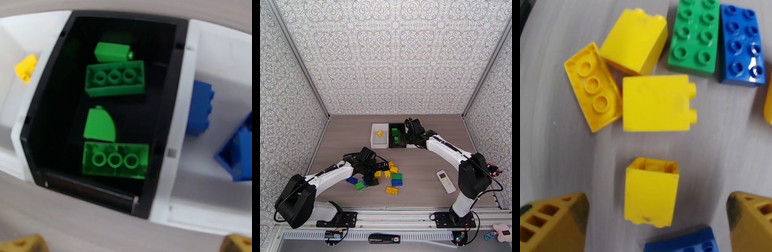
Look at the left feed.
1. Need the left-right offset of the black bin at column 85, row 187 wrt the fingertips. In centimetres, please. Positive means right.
-4.8
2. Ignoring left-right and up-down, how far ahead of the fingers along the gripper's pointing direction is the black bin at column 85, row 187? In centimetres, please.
9.2
